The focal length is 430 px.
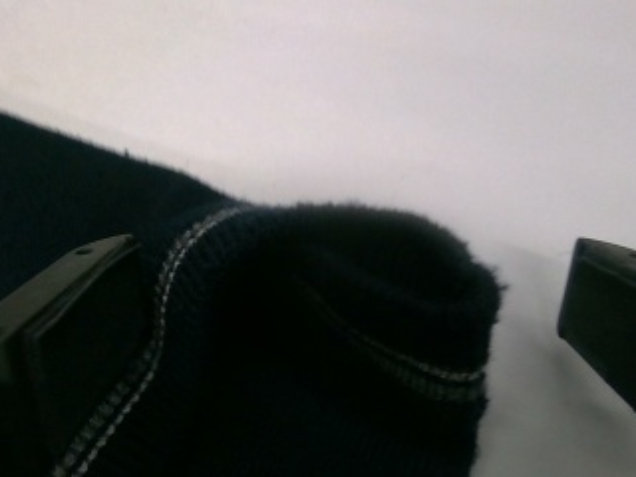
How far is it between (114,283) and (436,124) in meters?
0.11

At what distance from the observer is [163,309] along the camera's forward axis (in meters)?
0.09

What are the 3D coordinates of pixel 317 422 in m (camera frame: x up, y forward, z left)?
(-0.038, 0.088, 0.000)

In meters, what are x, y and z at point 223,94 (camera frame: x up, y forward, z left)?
(0.052, 0.154, 0.034)

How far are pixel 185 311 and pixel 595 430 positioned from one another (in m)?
0.10

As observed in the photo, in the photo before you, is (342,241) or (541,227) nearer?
(342,241)

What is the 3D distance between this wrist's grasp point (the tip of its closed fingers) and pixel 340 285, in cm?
2.5

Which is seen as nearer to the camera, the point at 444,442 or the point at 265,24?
the point at 444,442

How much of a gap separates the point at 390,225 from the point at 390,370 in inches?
1.20

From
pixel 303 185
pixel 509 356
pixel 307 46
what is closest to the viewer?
pixel 509 356

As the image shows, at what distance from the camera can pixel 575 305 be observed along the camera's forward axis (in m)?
0.09

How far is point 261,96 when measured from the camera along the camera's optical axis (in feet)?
0.50

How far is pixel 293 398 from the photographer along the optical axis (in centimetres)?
9.0

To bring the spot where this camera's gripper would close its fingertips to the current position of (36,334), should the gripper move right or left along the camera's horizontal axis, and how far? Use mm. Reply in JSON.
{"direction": "left", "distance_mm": 48}

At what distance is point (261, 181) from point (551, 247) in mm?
86

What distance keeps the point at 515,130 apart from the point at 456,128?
0.062ft

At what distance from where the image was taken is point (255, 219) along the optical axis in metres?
0.09

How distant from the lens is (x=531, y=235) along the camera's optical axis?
0.12m

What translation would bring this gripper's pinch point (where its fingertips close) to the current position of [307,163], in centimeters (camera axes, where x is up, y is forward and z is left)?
(3.2, 2.5, 1.2)

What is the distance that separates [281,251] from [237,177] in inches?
2.04

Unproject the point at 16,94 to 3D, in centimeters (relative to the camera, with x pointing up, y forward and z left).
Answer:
(5.4, 15.8, 11.2)

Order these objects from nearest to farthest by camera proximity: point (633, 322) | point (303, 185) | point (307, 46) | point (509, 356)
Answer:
1. point (633, 322)
2. point (509, 356)
3. point (303, 185)
4. point (307, 46)

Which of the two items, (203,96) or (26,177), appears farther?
(203,96)

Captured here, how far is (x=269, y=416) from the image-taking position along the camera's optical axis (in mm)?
88

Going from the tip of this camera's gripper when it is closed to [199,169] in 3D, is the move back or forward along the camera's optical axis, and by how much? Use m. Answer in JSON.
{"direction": "forward", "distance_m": 0.026}

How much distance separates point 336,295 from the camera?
8.8 centimetres

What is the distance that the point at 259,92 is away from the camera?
0.15 meters
